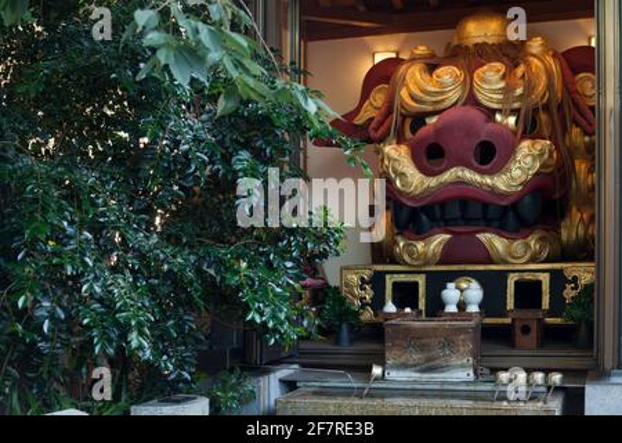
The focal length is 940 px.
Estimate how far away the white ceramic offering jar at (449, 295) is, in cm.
556.6
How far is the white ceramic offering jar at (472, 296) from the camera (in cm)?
562.9
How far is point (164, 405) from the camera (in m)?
4.008
